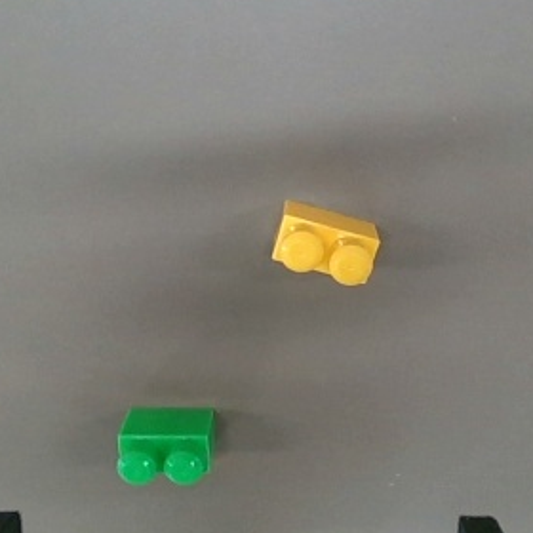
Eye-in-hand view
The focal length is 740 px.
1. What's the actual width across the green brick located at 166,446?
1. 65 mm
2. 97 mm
1.
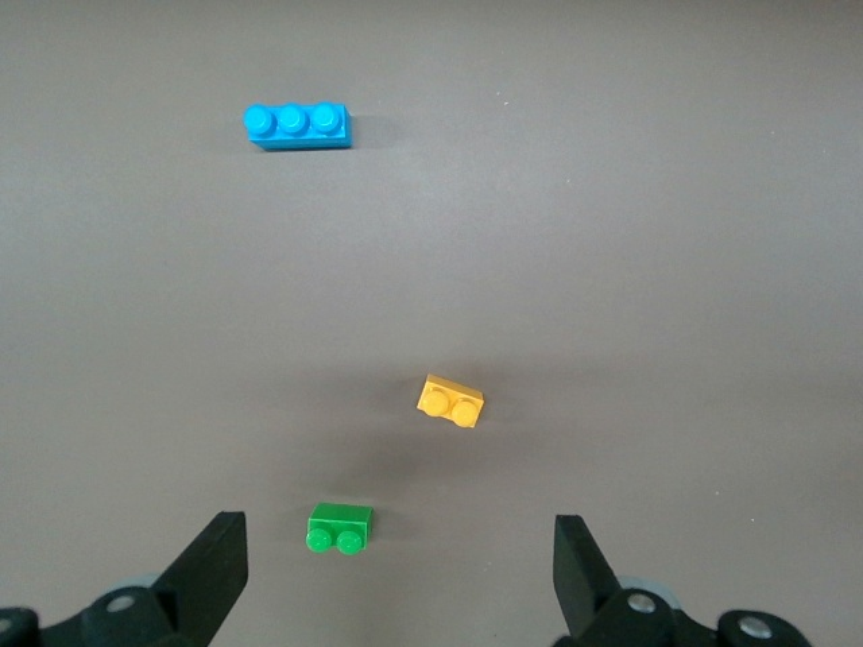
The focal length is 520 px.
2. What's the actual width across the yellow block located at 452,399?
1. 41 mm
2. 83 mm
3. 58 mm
1.
